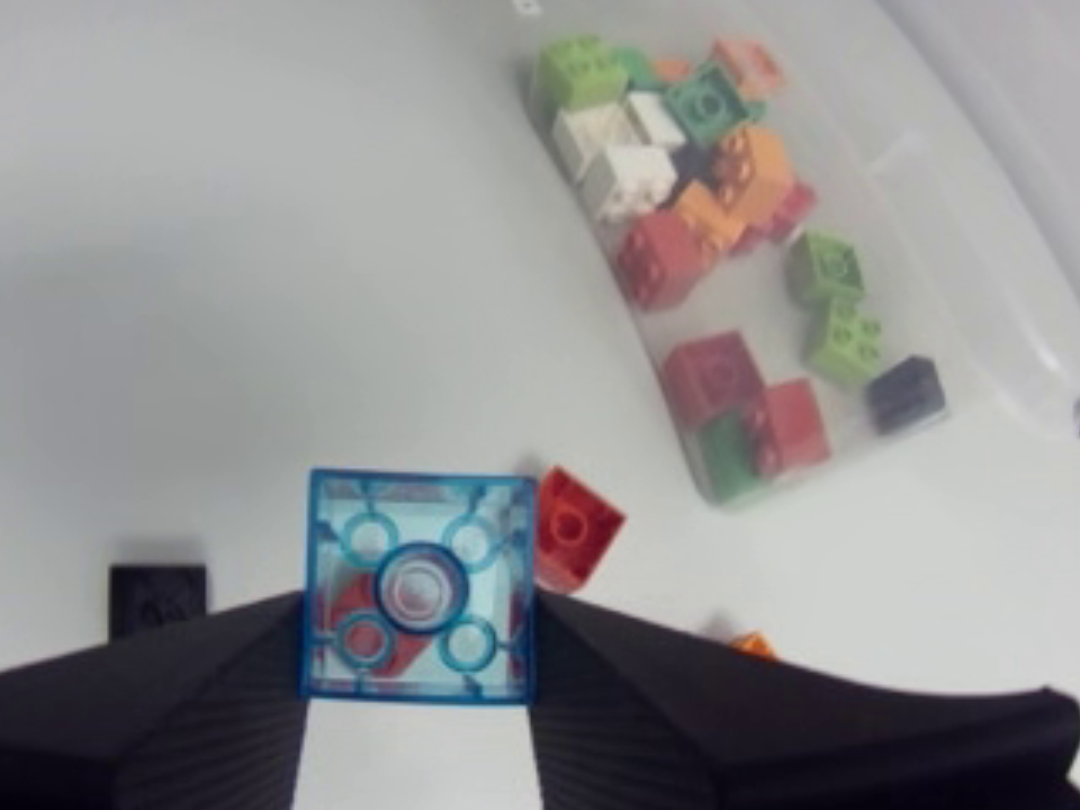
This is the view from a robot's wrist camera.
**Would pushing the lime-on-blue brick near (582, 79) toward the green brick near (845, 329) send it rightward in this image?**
Yes

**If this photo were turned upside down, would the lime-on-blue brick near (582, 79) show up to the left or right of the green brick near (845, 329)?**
Right

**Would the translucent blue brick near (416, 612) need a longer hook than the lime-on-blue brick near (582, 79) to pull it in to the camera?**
No

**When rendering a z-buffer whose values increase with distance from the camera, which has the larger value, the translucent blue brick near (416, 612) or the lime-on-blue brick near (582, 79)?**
The lime-on-blue brick

